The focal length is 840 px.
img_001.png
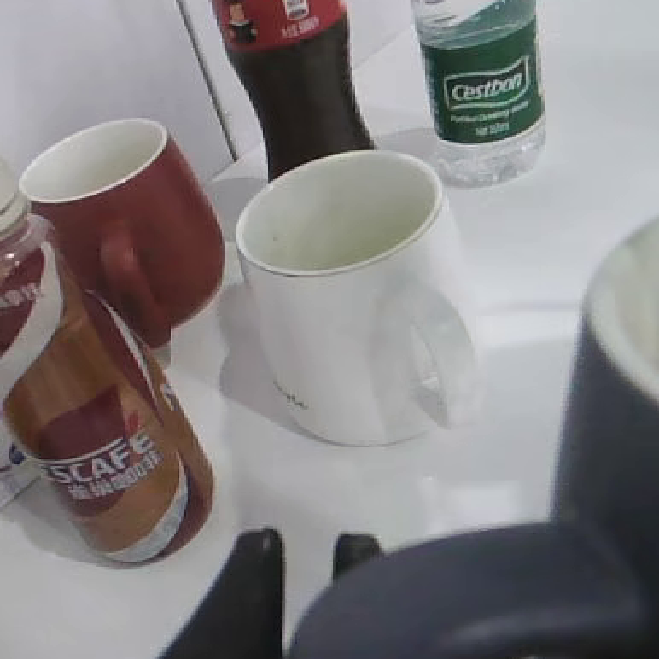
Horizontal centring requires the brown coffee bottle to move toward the right.
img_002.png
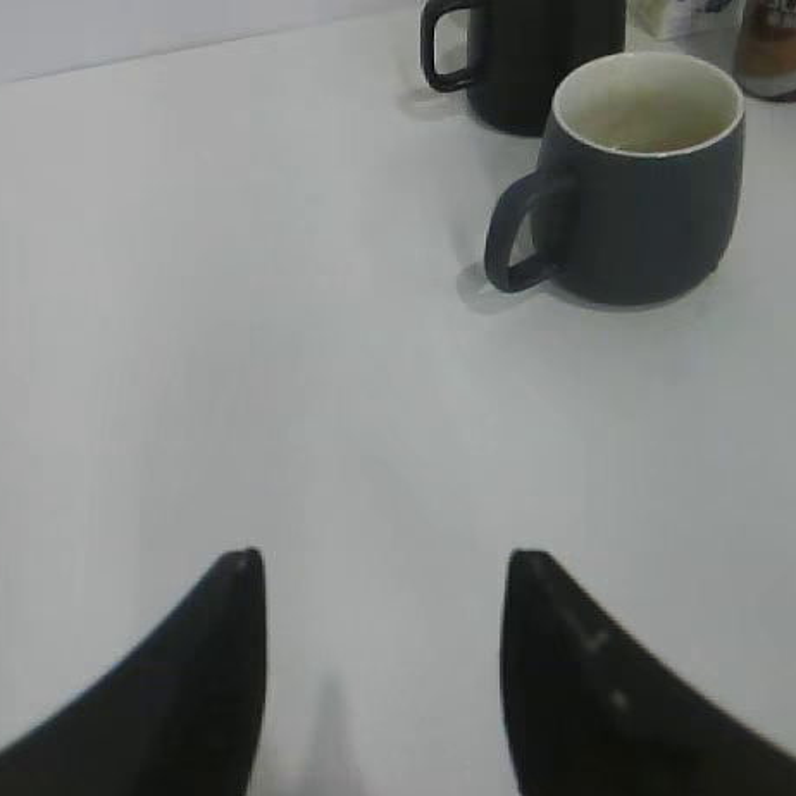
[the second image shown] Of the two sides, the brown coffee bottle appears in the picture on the right.
